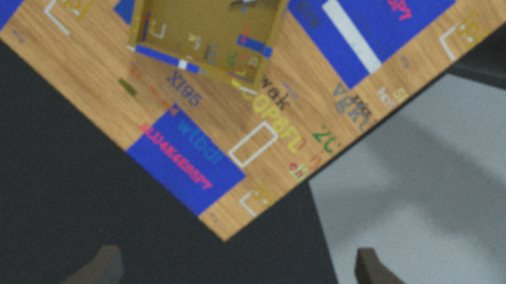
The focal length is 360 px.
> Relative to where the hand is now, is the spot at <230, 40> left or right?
Left.
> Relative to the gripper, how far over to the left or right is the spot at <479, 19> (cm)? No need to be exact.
Right by 21 centimeters.
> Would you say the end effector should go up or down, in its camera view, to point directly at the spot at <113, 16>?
Up.
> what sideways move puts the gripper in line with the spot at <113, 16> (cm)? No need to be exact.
Left by 13 centimeters.
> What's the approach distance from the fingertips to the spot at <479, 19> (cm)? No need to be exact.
About 27 centimeters.
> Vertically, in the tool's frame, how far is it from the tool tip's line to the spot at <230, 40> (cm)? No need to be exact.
Up by 5 centimeters.
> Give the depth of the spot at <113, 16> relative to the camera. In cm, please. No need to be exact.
About 33 centimeters.
